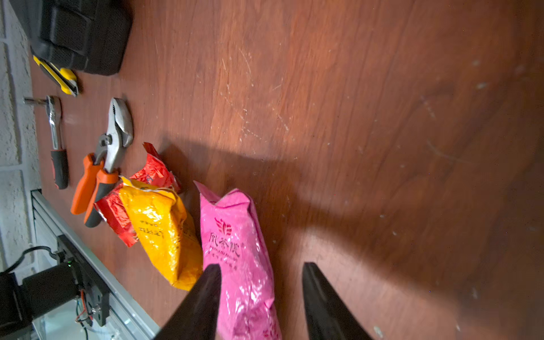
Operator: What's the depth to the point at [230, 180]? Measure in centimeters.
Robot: Approximately 15.1 centimeters
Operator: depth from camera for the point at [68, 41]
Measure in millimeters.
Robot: Approximately 170 millimeters
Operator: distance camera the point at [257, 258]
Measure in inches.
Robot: Approximately 4.0 inches
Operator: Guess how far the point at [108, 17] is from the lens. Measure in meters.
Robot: Approximately 0.178 meters
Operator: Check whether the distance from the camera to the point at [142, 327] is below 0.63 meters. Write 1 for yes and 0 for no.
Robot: 1
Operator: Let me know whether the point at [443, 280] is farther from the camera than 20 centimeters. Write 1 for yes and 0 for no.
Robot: 0
